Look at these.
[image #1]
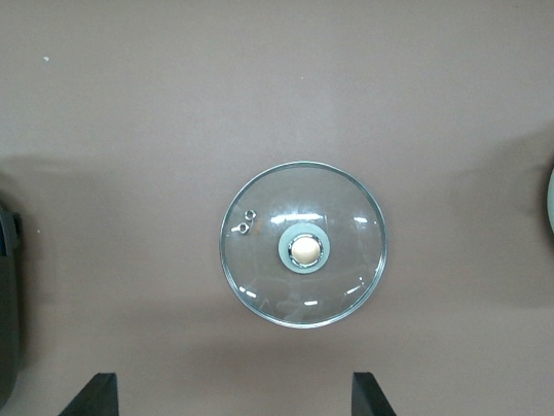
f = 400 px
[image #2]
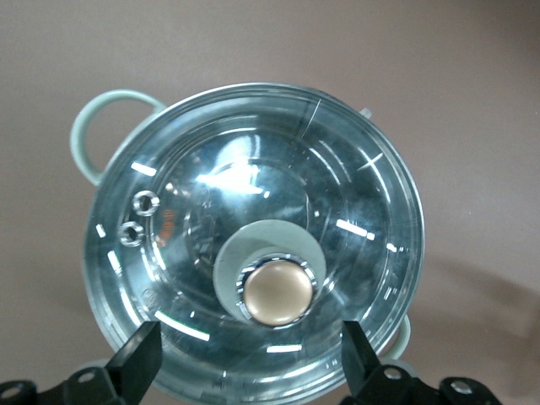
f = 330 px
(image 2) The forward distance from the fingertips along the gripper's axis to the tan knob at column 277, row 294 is 1 cm.
